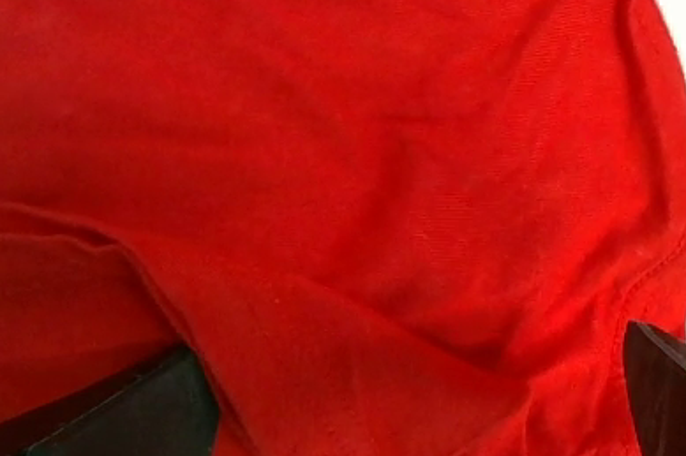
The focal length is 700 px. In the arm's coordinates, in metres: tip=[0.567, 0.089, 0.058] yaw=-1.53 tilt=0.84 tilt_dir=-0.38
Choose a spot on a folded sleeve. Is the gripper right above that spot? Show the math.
Folded sleeve: at (357, 425)
Spot straight below the gripper: (398, 328)
Error right in the image ≈ -0.012 m
Error up in the image ≈ -0.021 m
Image right, in the arm's axes = (cos(yaw), sin(yaw)) = (cos(-1.53), sin(-1.53)) = (0.041, -0.999)
Image up, in the arm's axes = (-sin(yaw), cos(yaw)) = (0.999, 0.041)
Move = error right × image right + error up × image up = -0.012 × (0.041, -0.999) + (-0.021) × (0.999, 0.041) = (-0.021, 0.011) m
Goal = tip + move = (0.567, 0.089) + (-0.021, 0.011) = (0.546, 0.100) m
Distance to move = √((-0.021)² + 0.011²) = 0.024 m
Lined up (within 0.02 m)? 0.024 ≥ 0.02, so no
